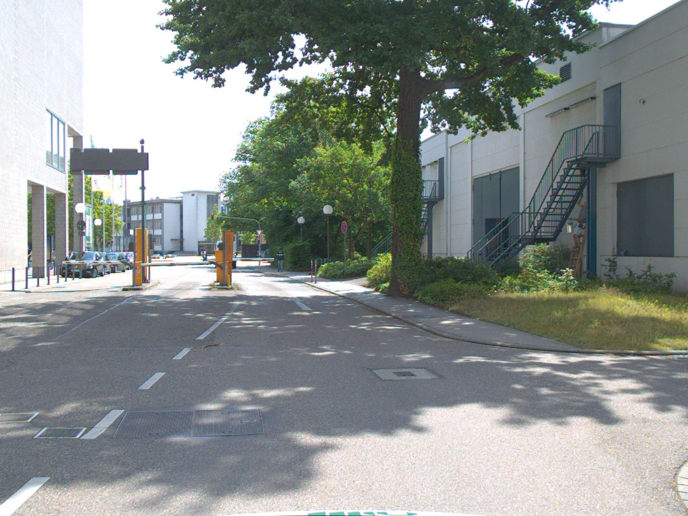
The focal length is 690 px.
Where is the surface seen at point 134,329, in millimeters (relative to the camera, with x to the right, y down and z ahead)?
(-3895, 1263, 12841)

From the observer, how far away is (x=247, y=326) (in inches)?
528

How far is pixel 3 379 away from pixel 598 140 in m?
21.0

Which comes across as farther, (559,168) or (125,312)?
(559,168)

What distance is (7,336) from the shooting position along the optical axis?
1190cm

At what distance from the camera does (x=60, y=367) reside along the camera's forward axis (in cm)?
883

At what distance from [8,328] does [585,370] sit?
34.0 feet

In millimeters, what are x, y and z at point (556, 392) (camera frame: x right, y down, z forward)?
(2281, 1378, 7533)

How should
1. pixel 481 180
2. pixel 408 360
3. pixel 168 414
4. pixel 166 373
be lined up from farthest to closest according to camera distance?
pixel 481 180
pixel 408 360
pixel 166 373
pixel 168 414

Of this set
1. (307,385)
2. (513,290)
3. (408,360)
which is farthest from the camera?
(513,290)

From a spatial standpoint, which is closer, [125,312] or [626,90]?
[125,312]

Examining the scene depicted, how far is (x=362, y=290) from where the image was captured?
77.4ft

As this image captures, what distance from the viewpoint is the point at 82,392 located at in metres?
7.32

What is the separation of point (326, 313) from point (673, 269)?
10.4 m

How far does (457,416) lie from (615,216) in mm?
18443

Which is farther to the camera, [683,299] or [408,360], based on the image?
[683,299]

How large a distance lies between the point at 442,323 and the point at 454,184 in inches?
1015

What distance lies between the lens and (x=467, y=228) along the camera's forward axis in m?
36.7

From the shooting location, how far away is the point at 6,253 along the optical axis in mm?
30431

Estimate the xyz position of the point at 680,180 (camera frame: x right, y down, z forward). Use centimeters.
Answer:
(935, -205, 1959)

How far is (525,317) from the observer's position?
1416cm

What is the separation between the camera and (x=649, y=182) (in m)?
21.3

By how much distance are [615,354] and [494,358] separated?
198 centimetres
